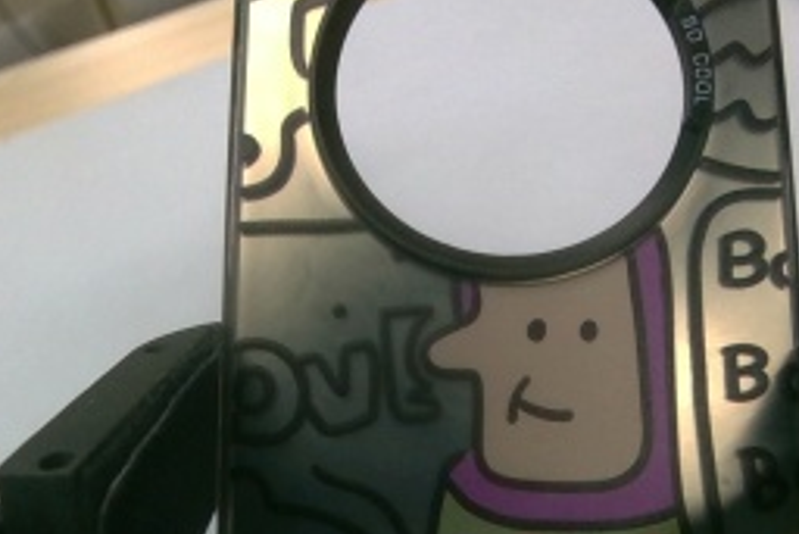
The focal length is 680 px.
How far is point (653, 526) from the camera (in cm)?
8.3
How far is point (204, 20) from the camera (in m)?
0.391
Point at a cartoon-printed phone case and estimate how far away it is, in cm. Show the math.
Position in the image: (516, 526)
Opposite edges: (229, 318), (797, 318)
Apparent span = 797 - 229 = 568 px
Physical span ~ 7.2 cm
Distance = focal length * physical span / apparent span = 680 * 7.2 / 568 = 8.6 cm
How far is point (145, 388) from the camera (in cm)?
7.3
